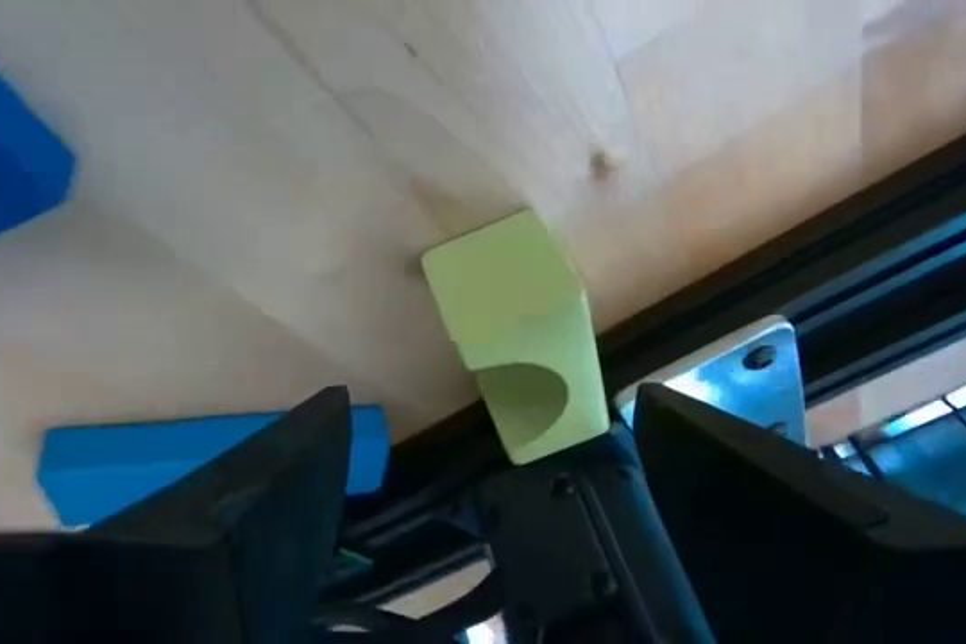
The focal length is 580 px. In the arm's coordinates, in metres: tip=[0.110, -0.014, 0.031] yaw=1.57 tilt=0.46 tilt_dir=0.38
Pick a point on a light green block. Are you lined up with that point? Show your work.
Light green block: pixel (521, 337)
Where the gripper would land: (473, 376)
Offset right in the picture: about 0.010 m
Offset up in the picture: about 0.008 m
Picture right, in the arm's axes = (cos(yaw), sin(yaw)) = (cos(1.57), sin(1.57)) = (0.001, 1.000)
Picture up, in the arm's axes = (-sin(yaw), cos(yaw)) = (-1.000, 0.001)
Move = offset right * picture right + offset up * picture up = 0.010 * (0.001, 1.000) + 0.008 * (-1.000, 0.001) = (-0.008, 0.010) m
New position = tip + move = (0.110, -0.014) + (-0.008, 0.010) = (0.102, -0.004) m
Length of the move = sqrt((-0.008)^2 + 0.010^2) = 0.013 m
Lined up (within 0.02 m)? 0.013 < 0.02, so yes
